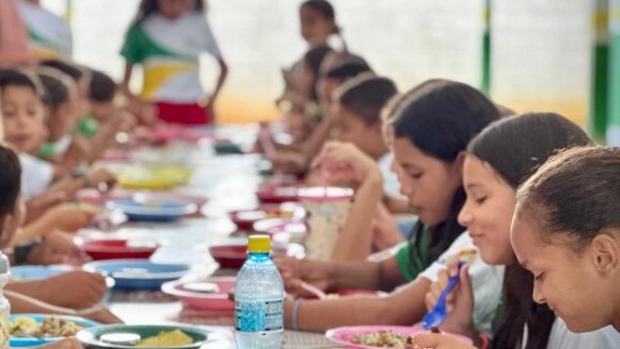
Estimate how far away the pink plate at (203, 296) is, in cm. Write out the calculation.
Opposite edges: (161, 289), (234, 289)
True size ≈ 13.6 cm
Size in pixels = 234 - 161 = 73 px
Focal length ≈ 1460 px
Depth = focal length · true size / size in pixels = 1460 · 13.6 / 73 = 272.0 cm
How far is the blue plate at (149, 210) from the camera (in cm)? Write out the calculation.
Opposite edges: (111, 204), (196, 206)
True size ≈ 24.0 cm
Size in pixels = √((196 - 111)² + (206 - 204)²) = 85 px
Depth = focal length · true size / size in pixels = 1460 · 24.0 / 85 = 412.2 cm
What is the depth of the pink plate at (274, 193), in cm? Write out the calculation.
Opposite edges: (256, 194), (298, 193)
True size ≈ 12.9 cm
Size in pixels = √((298 - 256)² + (194 - 193)²) = 42 px
Depth = focal length · true size / size in pixels = 1460 · 12.9 / 42 = 448.4 cm
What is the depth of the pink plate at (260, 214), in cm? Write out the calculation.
Opposite edges: (232, 222), (303, 209)
True size ≈ 19.9 cm
Size in pixels = √((303 - 232)² + (222 - 209)²) = 72 px
Depth = focal length · true size / size in pixels = 1460 · 19.9 / 72 = 403.5 cm
